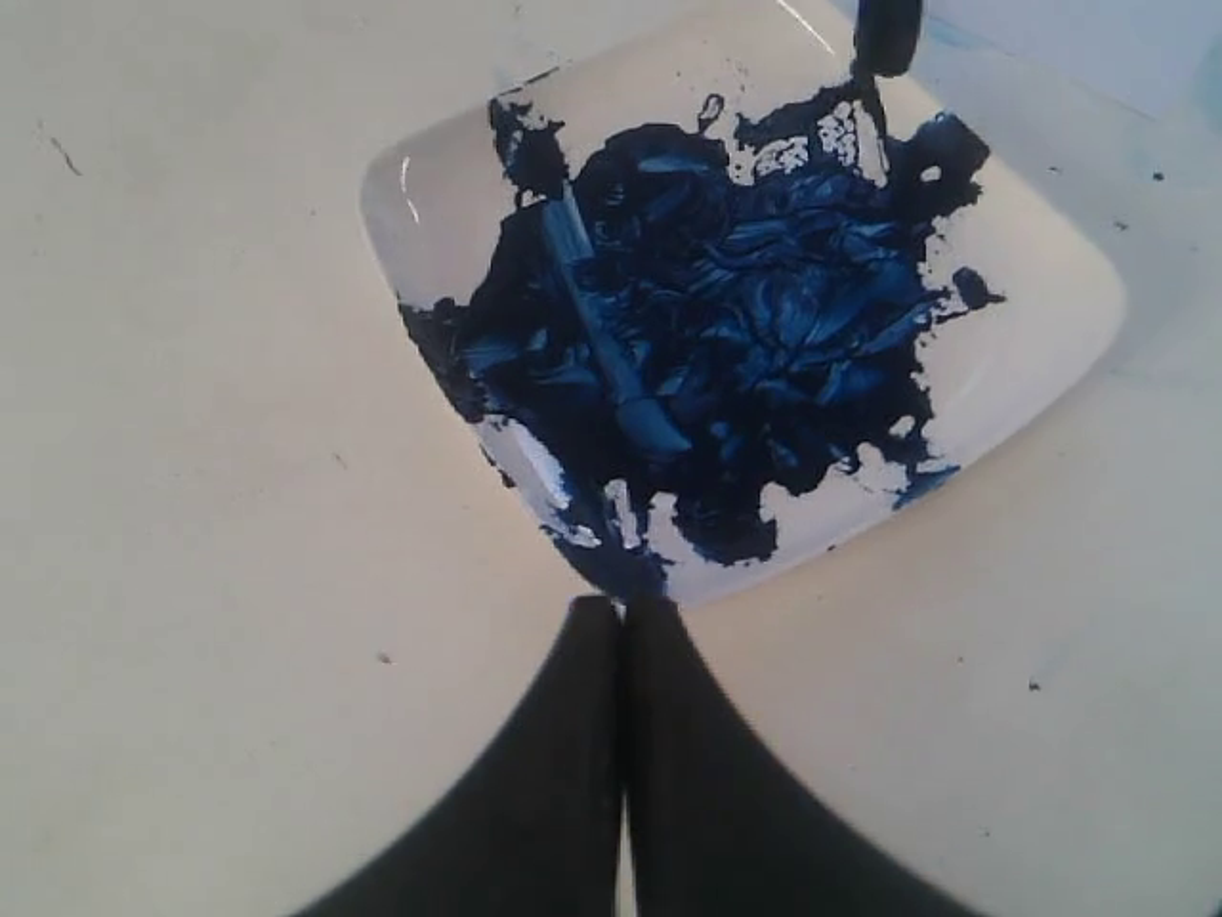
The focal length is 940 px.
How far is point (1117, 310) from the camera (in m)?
0.340
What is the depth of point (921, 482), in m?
0.323
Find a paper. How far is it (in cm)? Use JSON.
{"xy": [1138, 52], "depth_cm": 43.2}
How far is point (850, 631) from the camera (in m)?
0.312
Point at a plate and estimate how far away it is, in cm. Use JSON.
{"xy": [728, 291], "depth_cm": 37.2}
